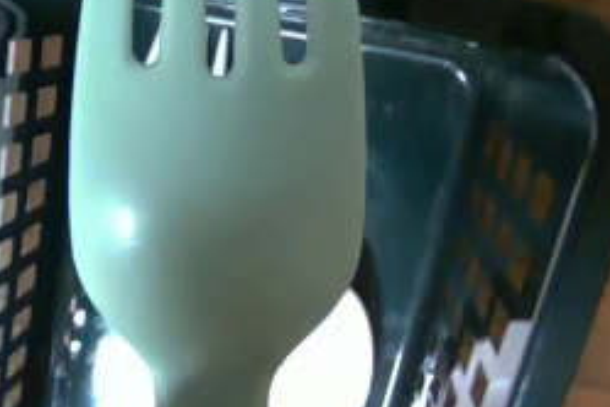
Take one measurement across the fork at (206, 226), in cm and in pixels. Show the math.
Physical size ≈ 3.5 cm
Edge pixels: (72, 226), (361, 226)
Size in the image = 361 - 72 = 289 px
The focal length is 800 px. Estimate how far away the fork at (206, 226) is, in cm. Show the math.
Depth = focal length × physical size / size in the image = 800 × 3.5 / 289 = 9.7 cm
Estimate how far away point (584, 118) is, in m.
0.110
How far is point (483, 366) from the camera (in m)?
0.145
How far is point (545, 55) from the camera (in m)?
0.108
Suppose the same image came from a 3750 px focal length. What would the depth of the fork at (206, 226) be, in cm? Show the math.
Depth = focal length × physical size / size in the image = 3750 × 3.5 / 289 = 45.4 cm
